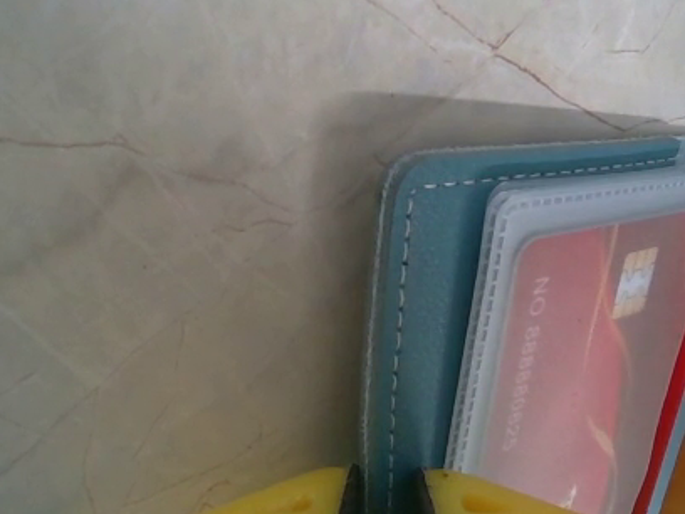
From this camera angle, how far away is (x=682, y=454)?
12.2 cm

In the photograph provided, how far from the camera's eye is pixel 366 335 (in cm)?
9.2

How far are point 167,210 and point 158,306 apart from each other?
0.011 metres

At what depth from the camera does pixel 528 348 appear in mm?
89

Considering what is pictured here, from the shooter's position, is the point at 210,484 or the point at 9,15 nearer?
the point at 9,15

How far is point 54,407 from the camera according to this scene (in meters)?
0.076

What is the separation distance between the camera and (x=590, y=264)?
89 millimetres

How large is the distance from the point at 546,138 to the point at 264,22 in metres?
0.046

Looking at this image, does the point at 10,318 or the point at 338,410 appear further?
the point at 338,410

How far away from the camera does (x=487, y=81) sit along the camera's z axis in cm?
8.6

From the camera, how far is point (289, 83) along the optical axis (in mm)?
74

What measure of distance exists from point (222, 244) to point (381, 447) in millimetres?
34

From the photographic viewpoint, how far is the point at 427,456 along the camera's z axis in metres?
0.089

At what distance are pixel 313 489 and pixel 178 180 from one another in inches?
1.60

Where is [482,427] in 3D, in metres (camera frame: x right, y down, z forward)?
(0.019, 0.023, 0.090)

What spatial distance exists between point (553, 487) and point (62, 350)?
7.7cm

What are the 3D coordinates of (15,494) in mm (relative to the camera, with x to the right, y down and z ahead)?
(-37, 27, 77)

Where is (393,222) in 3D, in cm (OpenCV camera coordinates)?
(0.6, -0.4, 7.7)

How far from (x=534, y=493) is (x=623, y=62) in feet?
0.224

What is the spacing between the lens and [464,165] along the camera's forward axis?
0.080 m
